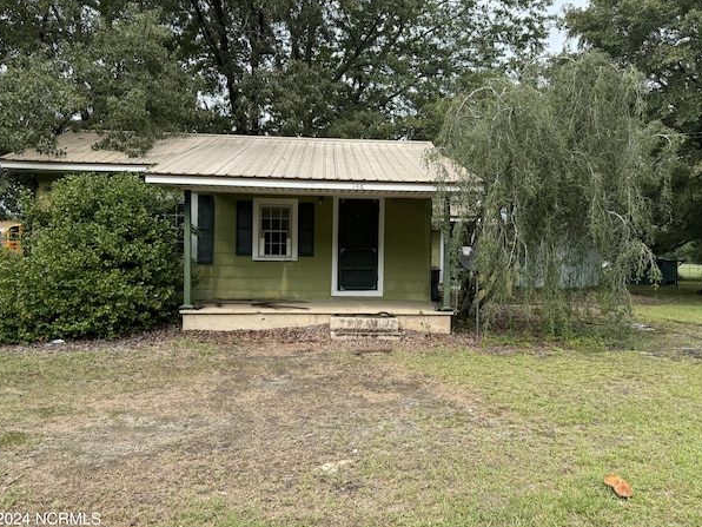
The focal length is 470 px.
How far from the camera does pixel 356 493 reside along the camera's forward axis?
2.79 m

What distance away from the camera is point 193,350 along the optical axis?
6439mm

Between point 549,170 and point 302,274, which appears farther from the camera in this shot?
point 302,274

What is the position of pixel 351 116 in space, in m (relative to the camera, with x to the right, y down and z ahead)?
(0.03, -5.24, 16.56)

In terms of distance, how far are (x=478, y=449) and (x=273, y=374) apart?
2.72 m

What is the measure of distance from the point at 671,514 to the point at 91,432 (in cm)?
403

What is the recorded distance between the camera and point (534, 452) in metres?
3.35

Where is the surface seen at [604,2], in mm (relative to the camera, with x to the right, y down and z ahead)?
(7791, -7989, 14119)

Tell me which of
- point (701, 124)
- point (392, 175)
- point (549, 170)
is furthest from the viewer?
point (701, 124)

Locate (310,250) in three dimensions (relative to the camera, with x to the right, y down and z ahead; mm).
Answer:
(-746, -241, 8600)

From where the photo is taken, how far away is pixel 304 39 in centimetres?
1750

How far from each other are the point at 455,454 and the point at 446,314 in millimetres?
4346

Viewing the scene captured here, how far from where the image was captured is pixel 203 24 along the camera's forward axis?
16297 millimetres

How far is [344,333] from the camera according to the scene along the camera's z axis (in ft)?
23.6

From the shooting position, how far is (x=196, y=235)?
8307mm

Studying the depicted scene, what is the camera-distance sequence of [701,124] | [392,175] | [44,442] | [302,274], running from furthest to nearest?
[701,124], [302,274], [392,175], [44,442]

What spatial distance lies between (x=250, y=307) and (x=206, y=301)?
44.8 inches

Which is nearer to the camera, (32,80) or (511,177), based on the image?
(511,177)

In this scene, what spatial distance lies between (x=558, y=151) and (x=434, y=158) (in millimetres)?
1674

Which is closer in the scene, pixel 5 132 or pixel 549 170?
pixel 549 170

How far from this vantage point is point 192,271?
26.1 ft

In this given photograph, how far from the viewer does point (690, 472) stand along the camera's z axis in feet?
9.92

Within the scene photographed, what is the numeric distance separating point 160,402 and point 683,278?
93.3 feet
